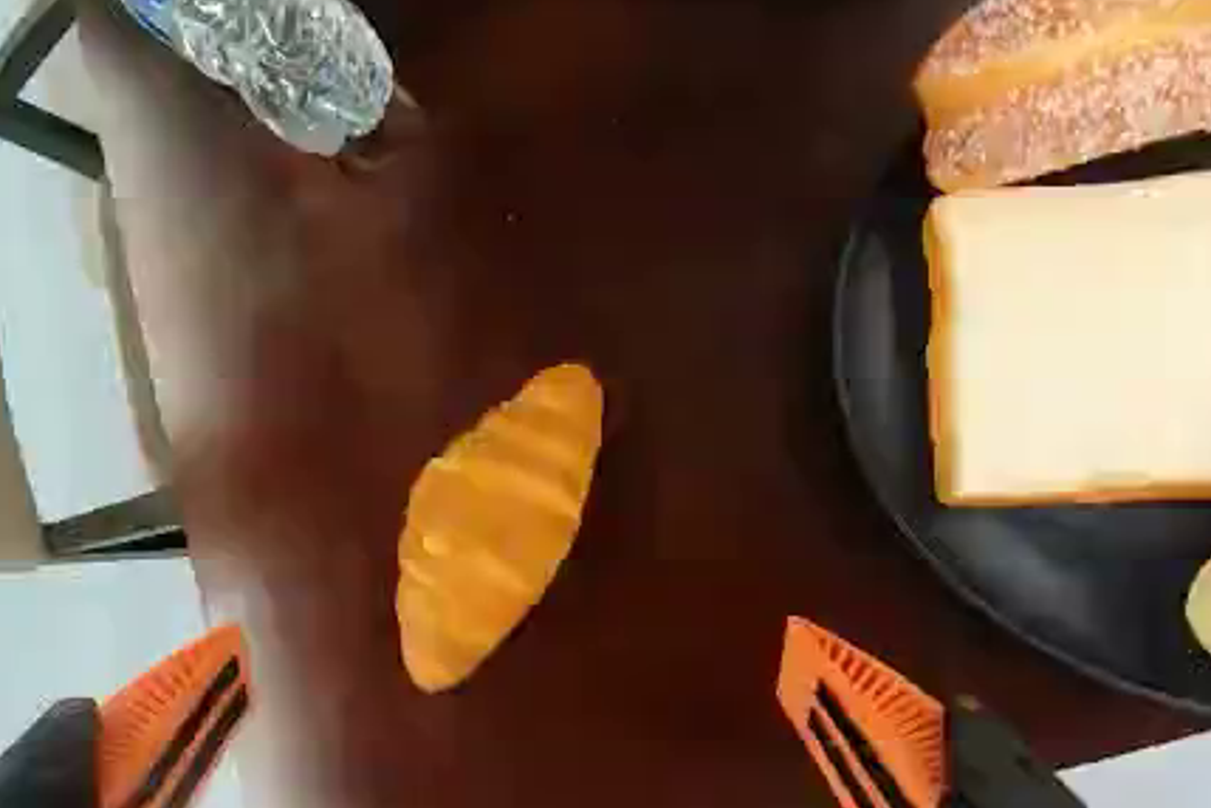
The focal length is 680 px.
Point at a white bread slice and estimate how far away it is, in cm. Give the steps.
Pixel: (1105, 343)
Opposite edges: (1119, 185), (1143, 498)
Span in the image = √((1143 − 1119)² + (498 − 185)²) = 314 px
Physical span ≈ 10.5 cm
Distance = focal length × physical span / span in the image = 680 × 10.5 / 314 = 22.7 cm
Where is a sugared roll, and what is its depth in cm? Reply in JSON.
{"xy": [1195, 24], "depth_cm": 18.4}
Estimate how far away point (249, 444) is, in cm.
32.4
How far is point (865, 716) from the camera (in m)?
0.139
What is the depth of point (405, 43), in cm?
32.9
